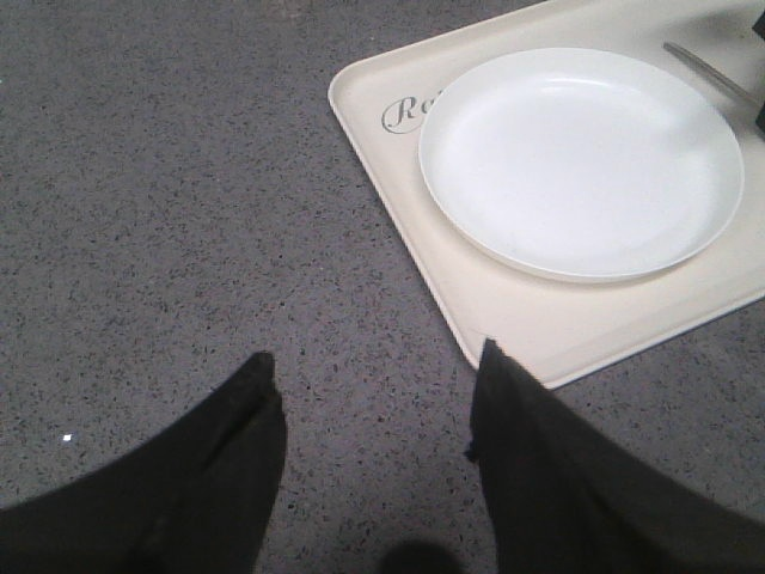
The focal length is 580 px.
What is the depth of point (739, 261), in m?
0.318
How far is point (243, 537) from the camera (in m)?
0.092
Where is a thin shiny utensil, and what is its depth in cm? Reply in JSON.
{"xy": [689, 59], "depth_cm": 41.1}
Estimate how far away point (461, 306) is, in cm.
31.4
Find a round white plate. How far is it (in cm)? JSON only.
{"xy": [582, 164], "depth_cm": 36.1}
